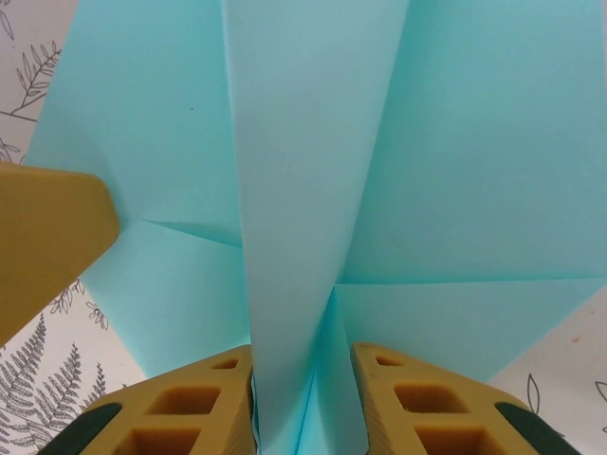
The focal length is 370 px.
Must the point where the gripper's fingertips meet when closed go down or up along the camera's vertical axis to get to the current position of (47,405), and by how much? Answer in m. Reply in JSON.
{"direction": "down", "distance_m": 0.039}

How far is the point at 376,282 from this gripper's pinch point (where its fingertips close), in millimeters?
27

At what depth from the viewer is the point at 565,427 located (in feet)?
0.296

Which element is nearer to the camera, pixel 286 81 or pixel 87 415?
pixel 87 415

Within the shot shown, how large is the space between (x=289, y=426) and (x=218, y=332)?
0.035 m

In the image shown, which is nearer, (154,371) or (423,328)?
(423,328)

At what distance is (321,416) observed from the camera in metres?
0.094

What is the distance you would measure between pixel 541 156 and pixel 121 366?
0.476 feet

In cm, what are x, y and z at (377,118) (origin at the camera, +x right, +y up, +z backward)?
(1.8, 2.6, -9.0)

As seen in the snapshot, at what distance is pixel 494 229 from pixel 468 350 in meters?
0.031

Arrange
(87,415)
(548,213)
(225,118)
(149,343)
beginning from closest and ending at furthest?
(87,415), (548,213), (225,118), (149,343)

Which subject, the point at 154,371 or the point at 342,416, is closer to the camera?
the point at 342,416

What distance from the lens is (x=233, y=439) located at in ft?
0.204

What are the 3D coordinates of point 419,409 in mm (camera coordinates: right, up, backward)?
(23, -37, -74)

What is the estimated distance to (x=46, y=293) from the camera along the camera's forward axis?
0.072 meters

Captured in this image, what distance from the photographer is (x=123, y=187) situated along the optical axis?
0.118 meters

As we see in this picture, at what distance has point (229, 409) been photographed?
63 mm

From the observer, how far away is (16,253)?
6.6cm

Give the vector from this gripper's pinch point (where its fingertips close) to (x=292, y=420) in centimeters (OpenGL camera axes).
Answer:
(-0.4, -1.6, -0.3)

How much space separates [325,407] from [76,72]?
0.404 ft

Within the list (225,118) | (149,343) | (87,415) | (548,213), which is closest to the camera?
(87,415)

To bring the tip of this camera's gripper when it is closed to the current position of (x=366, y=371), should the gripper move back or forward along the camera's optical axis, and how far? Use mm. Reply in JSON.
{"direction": "back", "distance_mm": 18}

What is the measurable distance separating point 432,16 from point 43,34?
0.118 meters

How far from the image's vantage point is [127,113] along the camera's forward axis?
0.370 feet

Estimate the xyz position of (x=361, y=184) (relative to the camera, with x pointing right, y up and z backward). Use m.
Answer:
(0.014, 0.011, -0.094)

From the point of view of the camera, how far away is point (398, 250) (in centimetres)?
9.4

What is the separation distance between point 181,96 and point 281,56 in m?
0.036
